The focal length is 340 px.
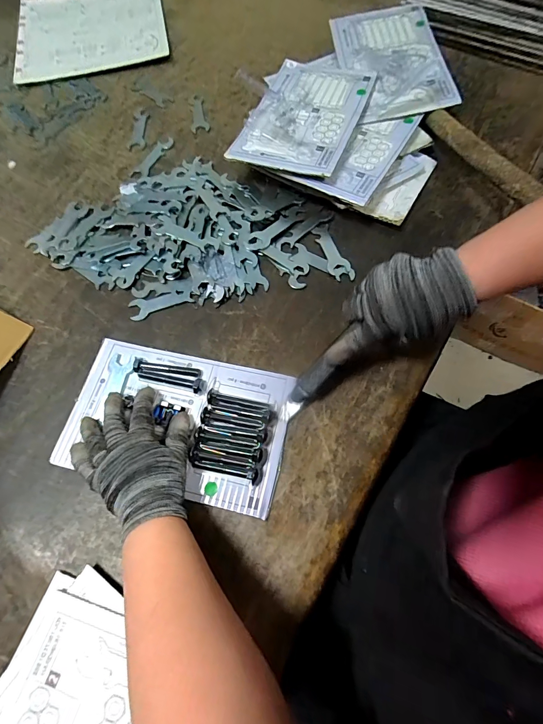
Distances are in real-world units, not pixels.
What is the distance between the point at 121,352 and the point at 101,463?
13.9 cm

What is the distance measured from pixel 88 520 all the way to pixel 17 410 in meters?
0.156

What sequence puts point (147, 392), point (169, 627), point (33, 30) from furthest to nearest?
point (33, 30) > point (147, 392) > point (169, 627)

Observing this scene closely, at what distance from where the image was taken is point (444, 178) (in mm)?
498

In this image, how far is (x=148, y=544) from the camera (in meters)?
0.266

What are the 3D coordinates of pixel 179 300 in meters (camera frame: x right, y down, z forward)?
(-0.116, -0.078, 0.435)

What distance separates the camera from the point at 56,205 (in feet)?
1.671

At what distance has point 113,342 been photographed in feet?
1.365

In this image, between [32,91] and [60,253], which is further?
[32,91]

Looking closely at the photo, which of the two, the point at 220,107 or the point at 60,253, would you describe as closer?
the point at 60,253

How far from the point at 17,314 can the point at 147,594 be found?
385 millimetres

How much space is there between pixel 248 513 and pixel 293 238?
1.122 ft

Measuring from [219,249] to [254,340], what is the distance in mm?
138

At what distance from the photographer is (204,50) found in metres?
0.629

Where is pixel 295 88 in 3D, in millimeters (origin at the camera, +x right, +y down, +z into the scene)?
(35, -401, 506)

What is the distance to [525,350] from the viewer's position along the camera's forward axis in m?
1.057

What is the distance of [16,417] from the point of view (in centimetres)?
39.1

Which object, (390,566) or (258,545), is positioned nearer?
(390,566)

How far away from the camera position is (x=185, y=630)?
21.7 cm

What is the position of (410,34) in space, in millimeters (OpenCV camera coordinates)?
(222, -521, 548)

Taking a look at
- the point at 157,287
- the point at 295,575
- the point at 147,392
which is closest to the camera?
the point at 295,575

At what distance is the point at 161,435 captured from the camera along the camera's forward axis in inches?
14.62

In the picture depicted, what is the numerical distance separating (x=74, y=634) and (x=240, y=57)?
0.894 meters
